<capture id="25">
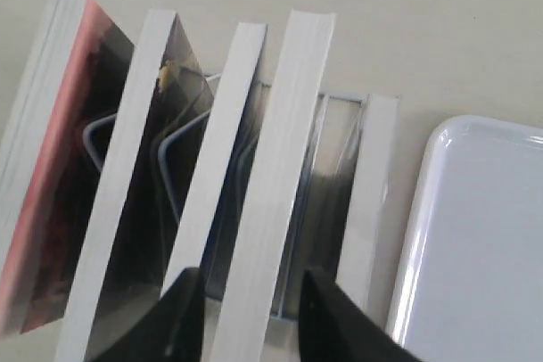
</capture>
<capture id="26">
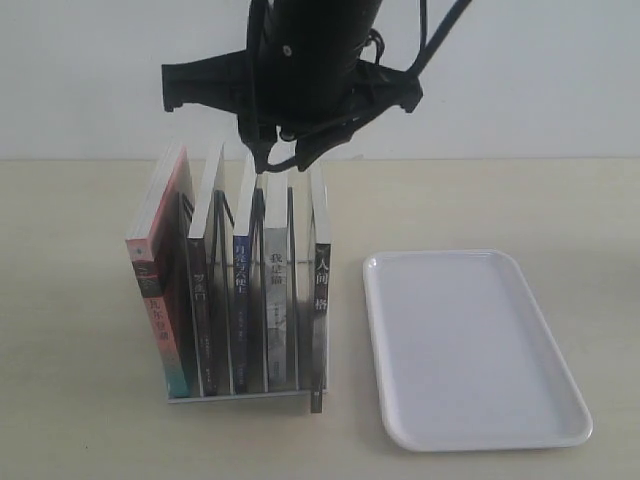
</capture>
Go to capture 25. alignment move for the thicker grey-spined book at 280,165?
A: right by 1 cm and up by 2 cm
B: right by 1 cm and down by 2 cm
A
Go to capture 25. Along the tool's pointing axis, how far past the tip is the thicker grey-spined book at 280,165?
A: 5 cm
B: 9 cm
A
